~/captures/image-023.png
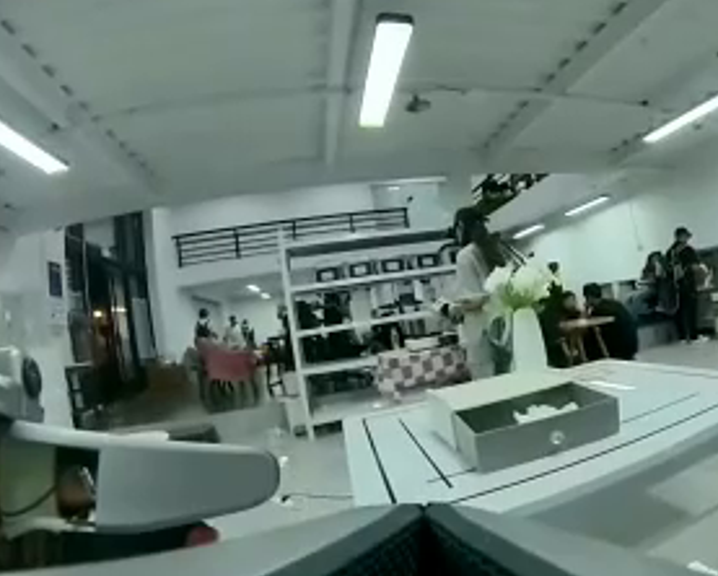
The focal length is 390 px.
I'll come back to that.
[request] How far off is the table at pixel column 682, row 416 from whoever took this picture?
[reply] 47 centimeters.
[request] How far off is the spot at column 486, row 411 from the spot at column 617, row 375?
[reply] 46 centimeters.
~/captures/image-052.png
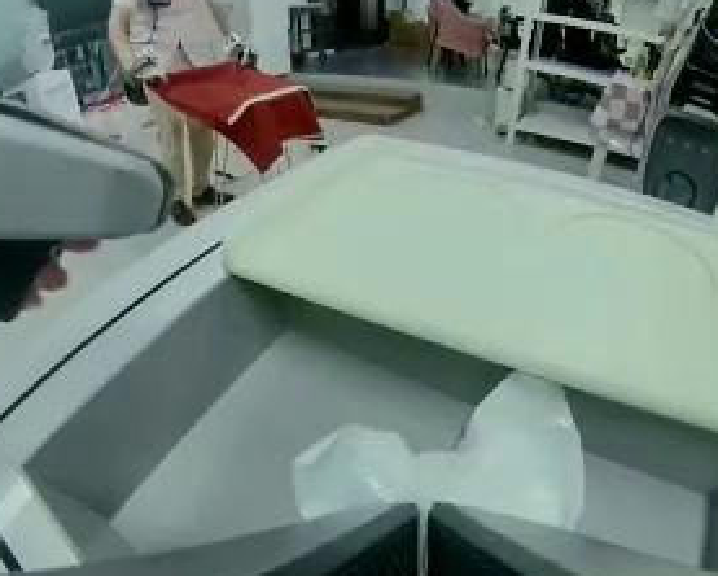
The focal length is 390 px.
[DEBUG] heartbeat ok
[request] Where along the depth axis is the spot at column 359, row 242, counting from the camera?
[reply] 17 centimeters.
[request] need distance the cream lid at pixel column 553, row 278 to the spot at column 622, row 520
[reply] 11 centimeters.
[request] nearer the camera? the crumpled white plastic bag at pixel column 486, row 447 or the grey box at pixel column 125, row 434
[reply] The crumpled white plastic bag.
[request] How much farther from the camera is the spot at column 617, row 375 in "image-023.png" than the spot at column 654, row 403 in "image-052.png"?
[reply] 70 centimeters.
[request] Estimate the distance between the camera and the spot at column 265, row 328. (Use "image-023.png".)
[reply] 469 centimeters.
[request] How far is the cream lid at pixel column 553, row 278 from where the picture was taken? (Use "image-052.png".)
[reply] 15 centimeters.
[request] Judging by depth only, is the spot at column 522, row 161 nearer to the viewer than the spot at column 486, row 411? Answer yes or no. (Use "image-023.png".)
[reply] No.
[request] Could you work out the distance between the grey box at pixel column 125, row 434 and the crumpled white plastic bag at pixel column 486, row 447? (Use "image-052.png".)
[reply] 14 centimeters.
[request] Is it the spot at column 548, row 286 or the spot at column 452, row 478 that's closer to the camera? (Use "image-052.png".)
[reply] The spot at column 452, row 478.
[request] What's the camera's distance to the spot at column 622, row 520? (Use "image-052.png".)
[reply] 12 centimeters.
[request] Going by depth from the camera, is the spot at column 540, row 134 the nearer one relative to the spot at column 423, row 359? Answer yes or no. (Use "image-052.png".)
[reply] No.
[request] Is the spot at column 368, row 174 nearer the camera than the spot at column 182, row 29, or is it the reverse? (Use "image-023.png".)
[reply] The spot at column 182, row 29.
